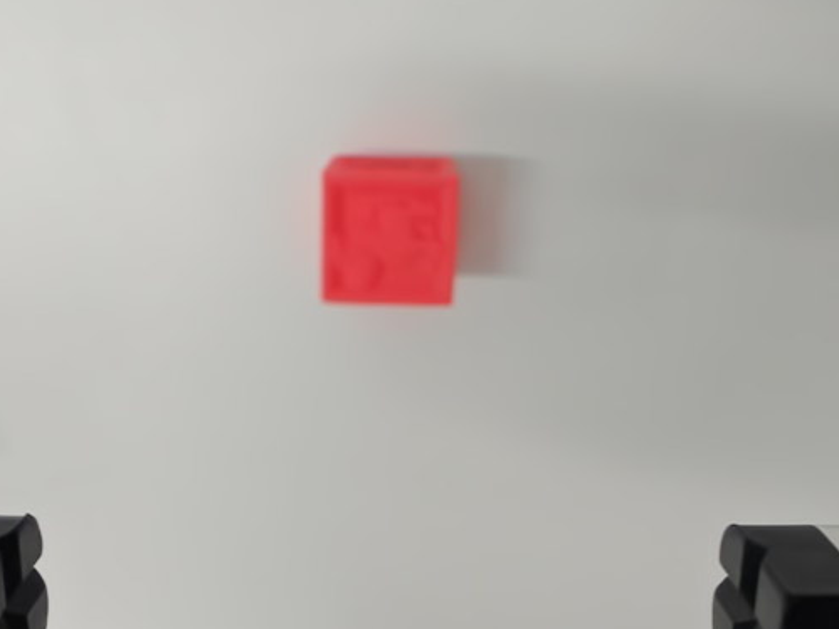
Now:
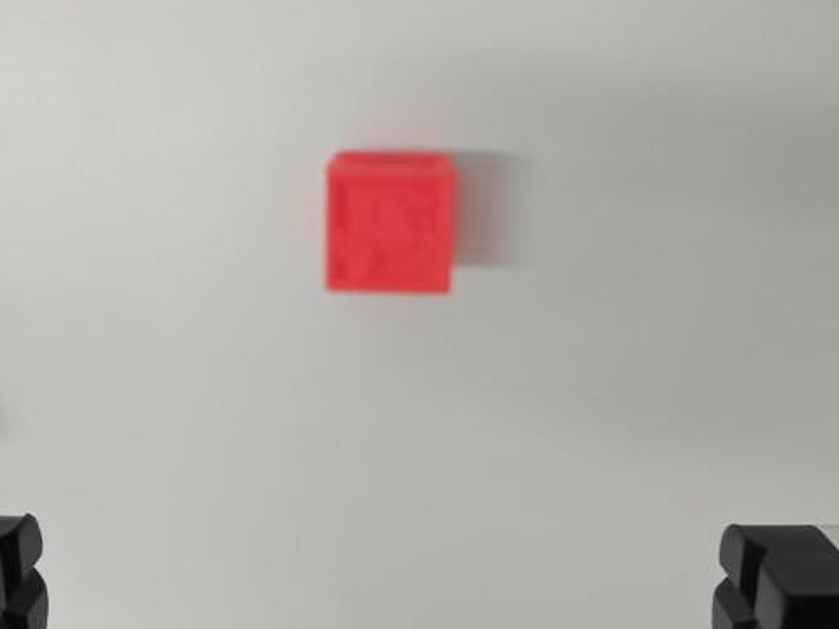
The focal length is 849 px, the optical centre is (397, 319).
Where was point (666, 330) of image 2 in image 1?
[677, 342]
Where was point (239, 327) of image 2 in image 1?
[232, 338]
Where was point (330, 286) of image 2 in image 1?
[326, 297]
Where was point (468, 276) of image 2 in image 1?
[470, 286]
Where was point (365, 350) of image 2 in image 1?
[363, 363]
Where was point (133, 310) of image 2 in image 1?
[121, 321]
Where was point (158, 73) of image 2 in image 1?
[147, 74]
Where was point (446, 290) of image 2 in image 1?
[448, 301]
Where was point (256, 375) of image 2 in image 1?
[249, 389]
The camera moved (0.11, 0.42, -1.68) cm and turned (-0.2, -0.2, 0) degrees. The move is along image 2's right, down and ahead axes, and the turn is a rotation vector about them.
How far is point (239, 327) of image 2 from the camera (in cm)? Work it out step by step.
Same point in image 1: (232, 338)
Lens distortion: small
With the camera's turn undone = (232, 338) rotated by (0.2, 0.2, 0) degrees = (235, 335)
Shift in y = 335 - 327 = 8 px, too small to triangulate
Estimated depth ≈ 42.3 cm
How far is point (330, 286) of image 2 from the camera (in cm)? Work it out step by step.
Same point in image 1: (326, 297)
Lens distortion: small
With the camera's turn undone = (326, 297) rotated by (0.2, 0.2, 0) degrees = (329, 294)
Shift in y = 294 - 286 = 8 px, too small to triangulate
Estimated depth ≈ 36.3 cm
